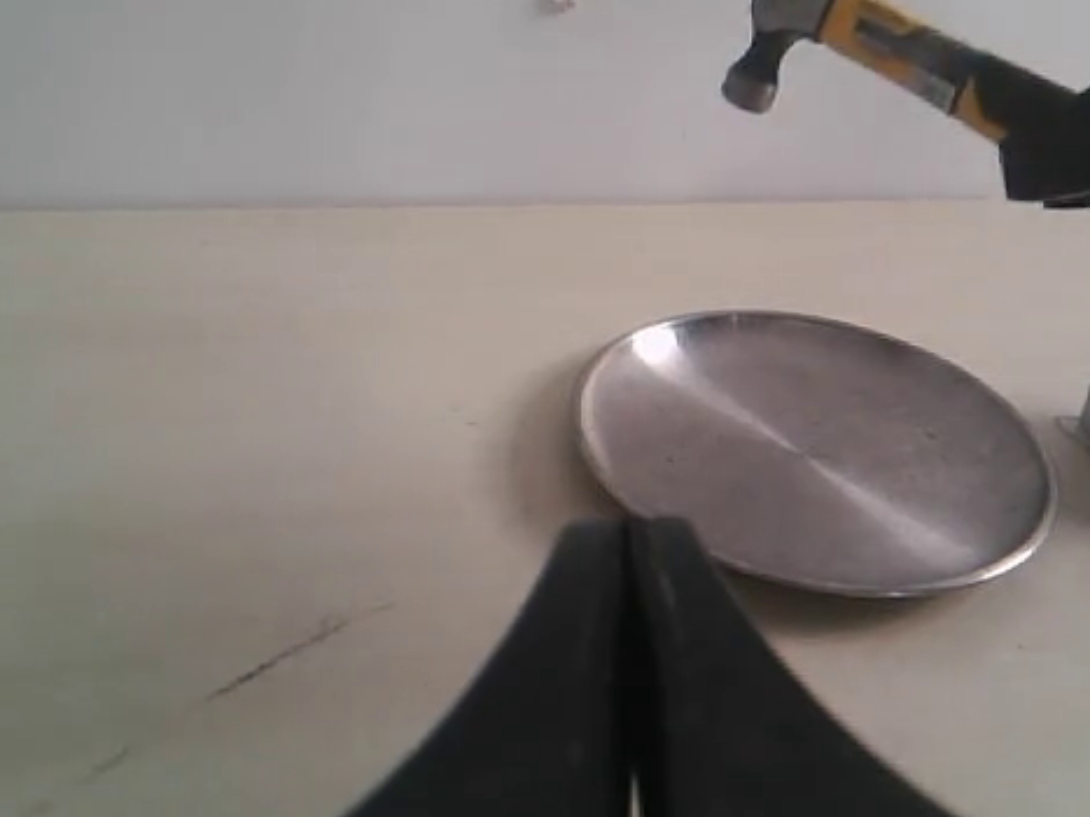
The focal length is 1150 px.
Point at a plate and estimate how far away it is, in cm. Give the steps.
Location: (839, 461)
Endpoints: (577, 394), (1050, 512)
Span in pixels = sqrt((1050 - 577)^2 + (512 - 394)^2) = 487 px
Physical span ≈ 19.6 cm
Distance from the camera = focal length * physical span / span in pixels = 1150 * 19.6 / 487 = 46.3 cm
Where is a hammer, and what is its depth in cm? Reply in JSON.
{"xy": [855, 29], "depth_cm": 37.7}
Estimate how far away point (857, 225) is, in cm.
72.8
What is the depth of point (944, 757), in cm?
36.0
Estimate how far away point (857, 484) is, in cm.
47.7
